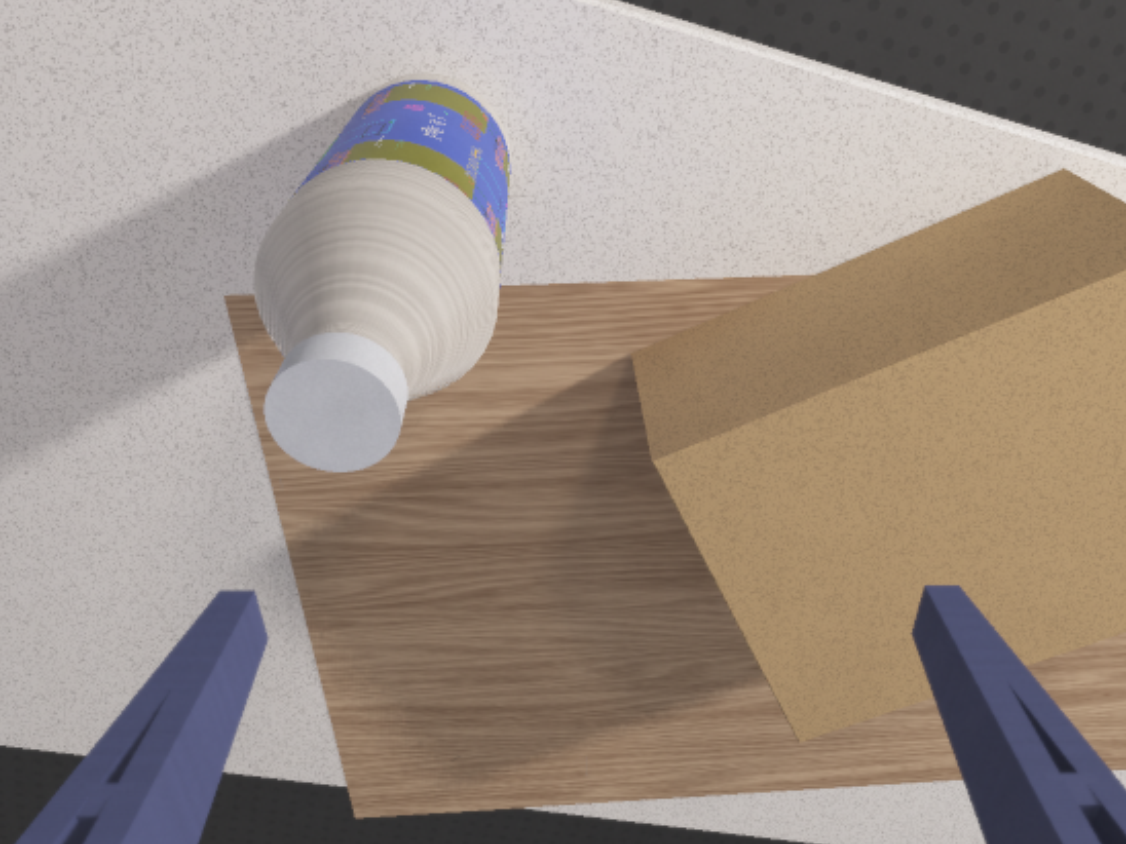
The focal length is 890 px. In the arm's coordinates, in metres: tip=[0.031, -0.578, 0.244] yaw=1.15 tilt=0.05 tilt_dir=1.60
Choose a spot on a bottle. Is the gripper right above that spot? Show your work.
Bottle: pixel (385, 270)
Spot straight below the gripper: (553, 90)
Gap right in the picture ≈ -0.046 m
Gap up in the picture ≈ -0.007 m
Picture right, in the arm's axes = (cos(yaw), sin(yaw)) = (cos(1.15), sin(1.15)) = (0.408, 0.913)
Picture up, in the arm's axes = (-sin(yaw), cos(yaw)) = (-0.913, 0.408)
Move = gap right × picture right + gap up × picture up = -0.046 × (0.408, 0.913) + (-0.007) × (-0.913, 0.408) = (-0.012, -0.045) m
Goal = tip + move = (0.031, -0.578) + (-0.012, -0.045) = (0.019, -0.623) m
Length of the move = √((-0.012)² + (-0.045)²) = 0.047 m
Lined up (within 0.02 m)? 0.047 ≥ 0.02, so no
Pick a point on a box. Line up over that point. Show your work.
Box: pixel (950, 446)
Spot straight below the gripper: (553, 90)
Gap right in the picture ≈ 0.157 m
Gap up in the picture ≈ -0.120 m
Picture right, in the arm's axes = (cos(yaw), sin(yaw)) = (cos(1.15), sin(1.15)) = (0.408, 0.913)
Picture up, in the arm's axes = (-sin(yaw), cos(yaw)) = (-0.913, 0.408)
Move = gap right × picture right + gap up × picture up = 0.157 × (0.408, 0.913) + (-0.120) × (-0.913, 0.408) = (0.174, 0.094) m
Goal = tip + move = (0.031, -0.578) + (0.174, 0.094) = (0.205, -0.484) m
Length of the move = √(0.174² + 0.094²) = 0.198 m
Lined up before the move (within 0.02 m)? 0.198 ≥ 0.02, so no
